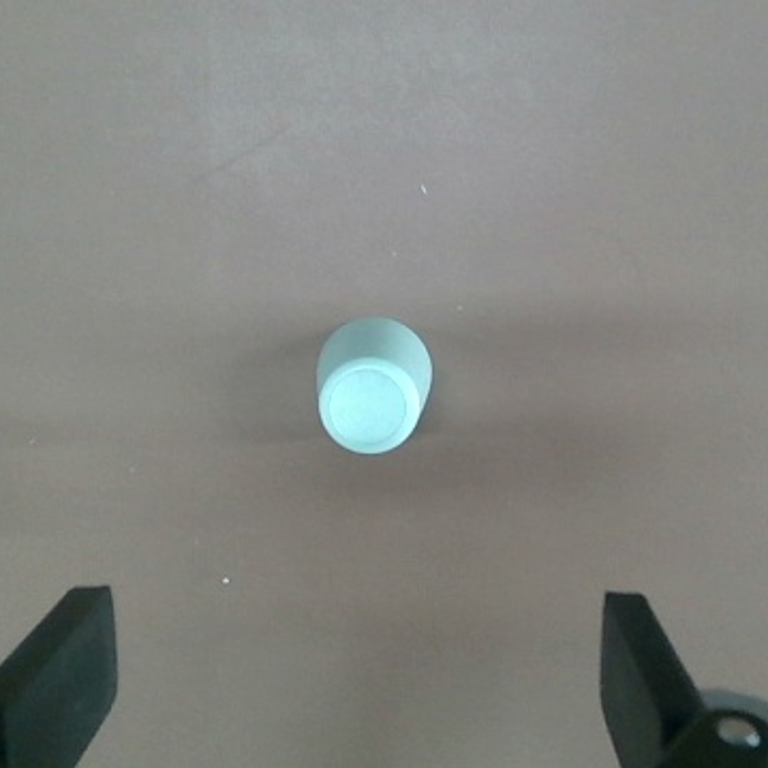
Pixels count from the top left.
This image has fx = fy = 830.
The straight-line distance between the gripper tips and the light blue cup at 371,362 is 29.8 cm.
